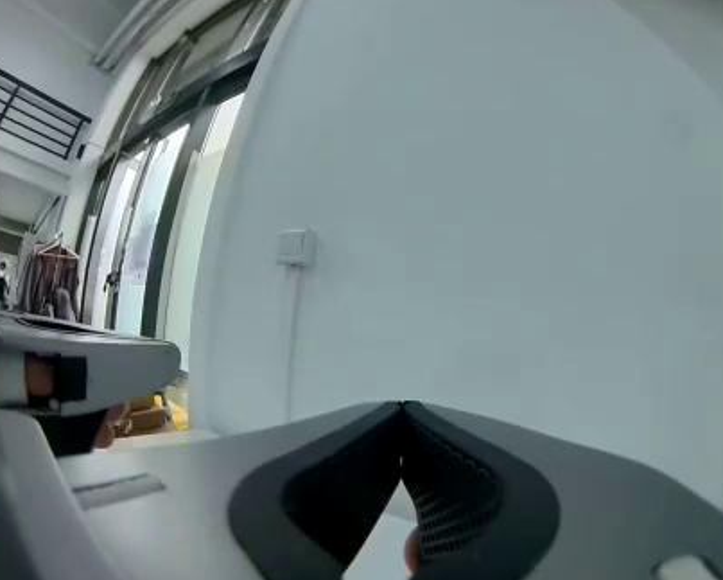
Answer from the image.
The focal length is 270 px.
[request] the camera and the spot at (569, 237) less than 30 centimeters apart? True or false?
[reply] False
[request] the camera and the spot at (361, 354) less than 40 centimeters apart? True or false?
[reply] False
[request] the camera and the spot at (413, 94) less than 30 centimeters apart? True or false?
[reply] False
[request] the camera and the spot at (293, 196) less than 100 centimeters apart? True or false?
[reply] True
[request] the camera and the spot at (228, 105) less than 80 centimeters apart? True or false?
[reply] False
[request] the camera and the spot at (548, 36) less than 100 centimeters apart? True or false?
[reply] True
